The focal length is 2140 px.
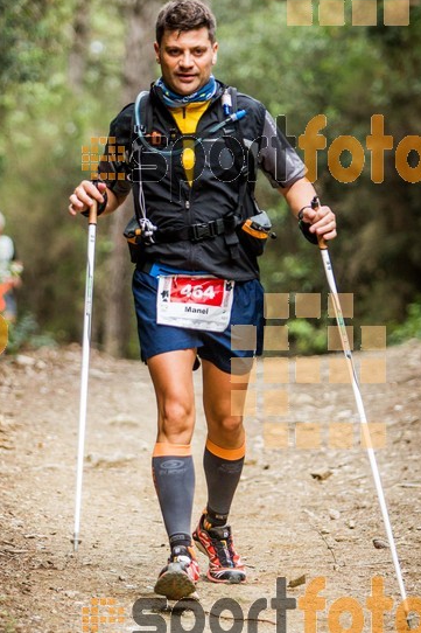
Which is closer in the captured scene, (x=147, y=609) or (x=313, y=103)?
(x=147, y=609)

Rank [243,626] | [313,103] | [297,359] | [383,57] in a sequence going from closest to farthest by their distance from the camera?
1. [243,626]
2. [297,359]
3. [383,57]
4. [313,103]

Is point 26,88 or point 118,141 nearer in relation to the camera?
point 118,141

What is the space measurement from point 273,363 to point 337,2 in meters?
14.0

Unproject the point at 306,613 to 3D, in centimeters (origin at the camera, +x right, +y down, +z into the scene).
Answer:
(42, 131, 946)

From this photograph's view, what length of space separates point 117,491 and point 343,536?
2962mm

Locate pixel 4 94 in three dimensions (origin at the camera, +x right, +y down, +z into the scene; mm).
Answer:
(-2936, -3160, 30475)

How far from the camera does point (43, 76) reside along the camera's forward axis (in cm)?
3217

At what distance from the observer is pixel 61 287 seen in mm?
53110

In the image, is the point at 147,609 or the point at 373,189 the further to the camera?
the point at 373,189

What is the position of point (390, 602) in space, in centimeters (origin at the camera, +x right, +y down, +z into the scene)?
(82, 130, 976)

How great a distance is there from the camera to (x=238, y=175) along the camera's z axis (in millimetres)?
10077

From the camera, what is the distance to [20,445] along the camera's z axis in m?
16.8

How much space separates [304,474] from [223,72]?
37.0 meters

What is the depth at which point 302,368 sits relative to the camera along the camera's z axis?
88.8ft

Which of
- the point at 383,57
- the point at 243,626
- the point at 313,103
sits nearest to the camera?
the point at 243,626

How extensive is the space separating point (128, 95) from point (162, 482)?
32736mm

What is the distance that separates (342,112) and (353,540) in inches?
1329

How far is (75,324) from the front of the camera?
54.4m

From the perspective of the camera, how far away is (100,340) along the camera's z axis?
5865 centimetres

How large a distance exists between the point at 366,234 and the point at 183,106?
3329cm

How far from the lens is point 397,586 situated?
10227 millimetres

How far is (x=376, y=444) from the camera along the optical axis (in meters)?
17.2
